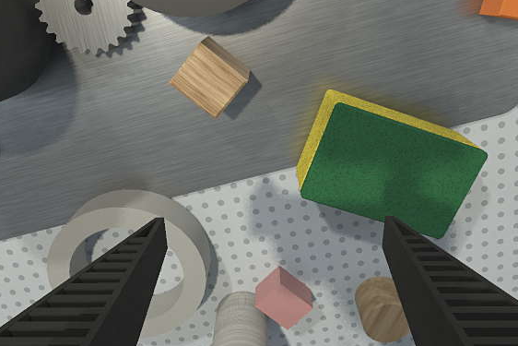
Q: What's the distance between the gripper's fingertips and the cylinder seen at (381, 310)?
A: 0.193 metres
Q: how far do my fingers have to go to hit the block seen at (210, 77), each way
A: left: 0.033 metres, then up: 0.024 metres, then forward: 0.103 metres
Q: Give the depth of the gear relative to the camera.
A: 0.217 metres
Q: How far is the roll of tape seen at (135, 216) beyond where the jaws currently end, along the gripper axis?
A: 0.110 metres
Q: Which way should I jog the tool to line it up with the roll of tape seen at (135, 216), left or right?
A: left
Q: The block seen at (283, 298) vs the spot at pixel (0, 190), closer to tool tip?
A: the block seen at (283, 298)
Q: Estimate how much forward motion is left before the fingertips draw even with the sponge seen at (386, 164).
A: 0.100 metres
